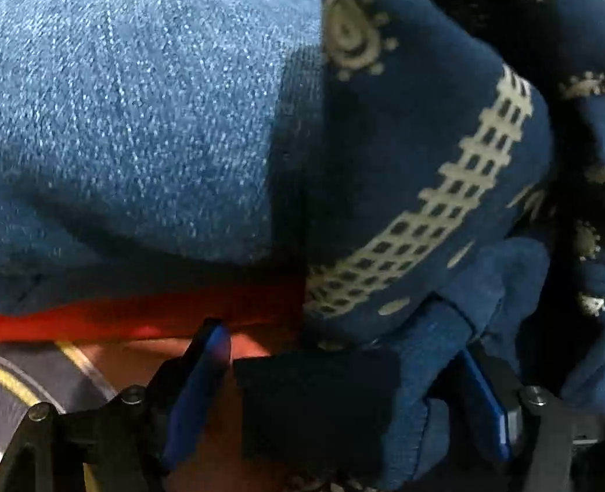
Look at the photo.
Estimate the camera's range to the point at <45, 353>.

~10.2 centimetres

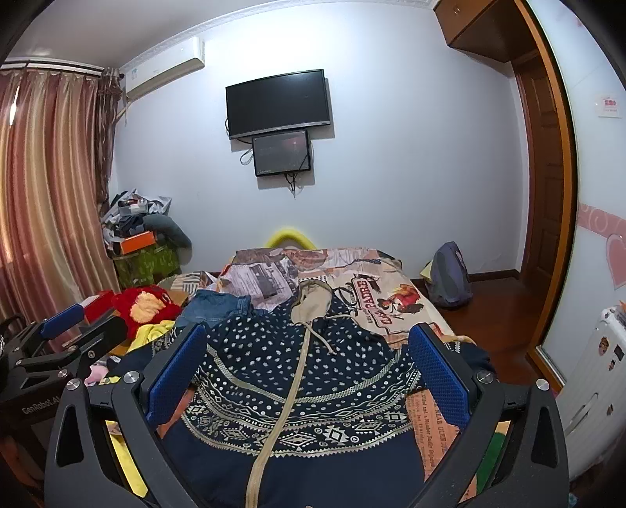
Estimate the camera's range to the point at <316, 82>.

~134.1 centimetres

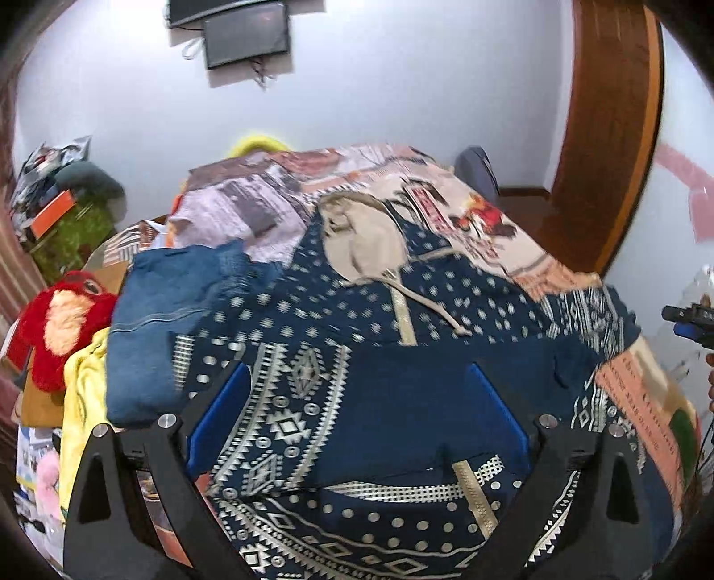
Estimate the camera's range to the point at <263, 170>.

~59.6 centimetres

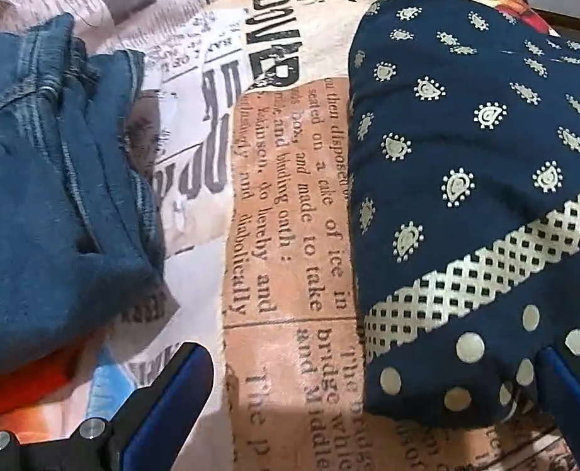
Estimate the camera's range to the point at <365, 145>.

~14.4 centimetres

